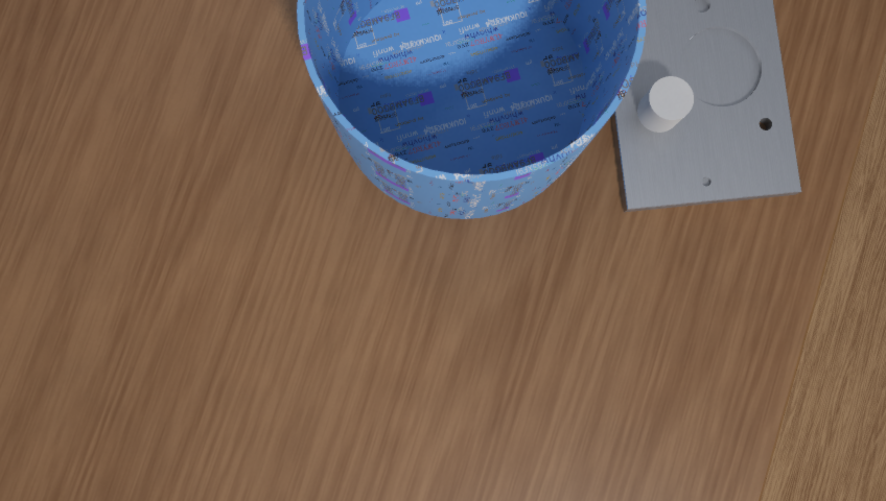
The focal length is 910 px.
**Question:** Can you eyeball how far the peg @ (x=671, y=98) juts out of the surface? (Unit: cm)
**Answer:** 2.9

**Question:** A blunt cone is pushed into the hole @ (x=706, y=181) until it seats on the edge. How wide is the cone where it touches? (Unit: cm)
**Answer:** 0.6

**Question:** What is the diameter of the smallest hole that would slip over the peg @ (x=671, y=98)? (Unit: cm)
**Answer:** 2.6

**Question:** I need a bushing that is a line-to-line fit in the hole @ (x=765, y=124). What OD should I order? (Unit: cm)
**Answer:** 0.8

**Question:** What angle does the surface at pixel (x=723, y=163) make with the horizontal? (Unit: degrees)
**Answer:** 0

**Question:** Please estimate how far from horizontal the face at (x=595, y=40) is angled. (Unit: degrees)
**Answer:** 89

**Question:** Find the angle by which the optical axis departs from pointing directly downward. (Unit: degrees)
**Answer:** 6

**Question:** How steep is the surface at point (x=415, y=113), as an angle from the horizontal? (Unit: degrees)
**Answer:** 0

